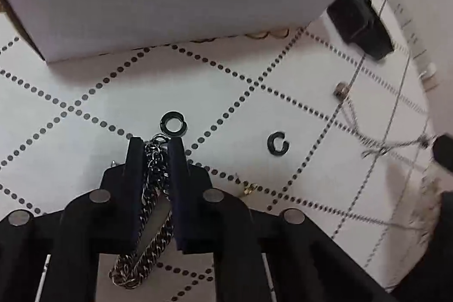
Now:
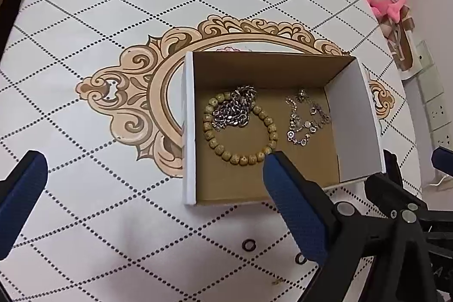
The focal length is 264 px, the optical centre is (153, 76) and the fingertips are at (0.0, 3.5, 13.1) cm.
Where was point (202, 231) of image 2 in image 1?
[81, 106]
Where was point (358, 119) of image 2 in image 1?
out of view
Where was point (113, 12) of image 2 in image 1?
out of view
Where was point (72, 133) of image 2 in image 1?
out of view
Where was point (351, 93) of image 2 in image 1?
out of view
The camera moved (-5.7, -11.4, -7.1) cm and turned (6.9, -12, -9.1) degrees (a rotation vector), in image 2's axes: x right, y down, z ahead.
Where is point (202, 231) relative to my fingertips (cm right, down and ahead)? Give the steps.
Match in image 1: (81, 106)
Lens distortion: too large to triangulate
Estimated depth ≈ 21.0 cm
Right of the camera ≈ 4.4 cm
Down from the camera ≈ 14.3 cm
From the fingertips = (right, down, depth) − fingertips = (4.4, 14.3, 21.0) − (0.0, 3.5, 13.1) = (4.4, 10.8, 7.9) cm
Between the fingers? no
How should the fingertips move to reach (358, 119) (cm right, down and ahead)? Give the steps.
Match in image 1: out of view, so can't triangulate
Estimated depth ≈ 20.2 cm
Right of the camera ≈ 20.4 cm
Down from the camera ≈ 4.3 cm
From the fingertips = (right, down, depth) − fingertips = (20.4, 4.3, 20.2) − (0.0, 3.5, 13.1) = (20.4, 0.8, 7.1) cm
Between the fingers? no
